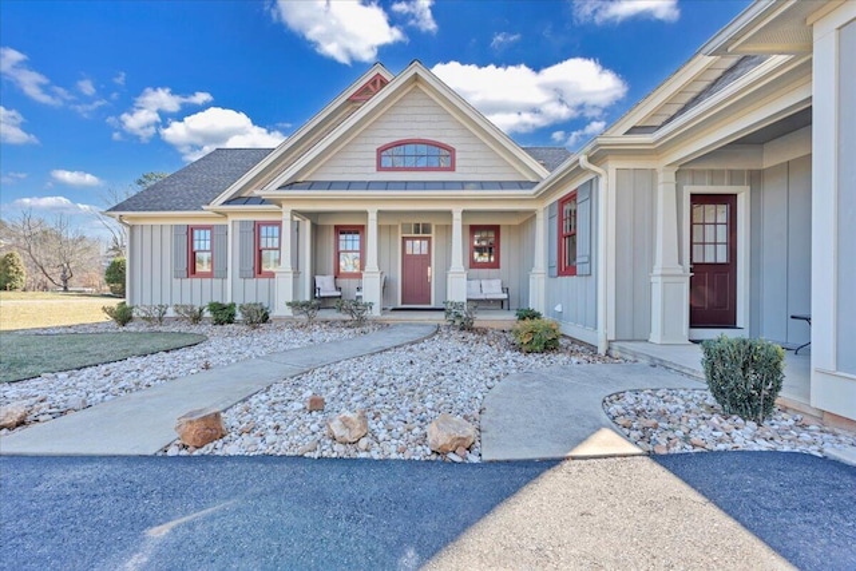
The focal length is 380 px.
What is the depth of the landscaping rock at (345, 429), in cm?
277.1
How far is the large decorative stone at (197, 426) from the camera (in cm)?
274.4
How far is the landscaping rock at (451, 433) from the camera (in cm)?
264.8
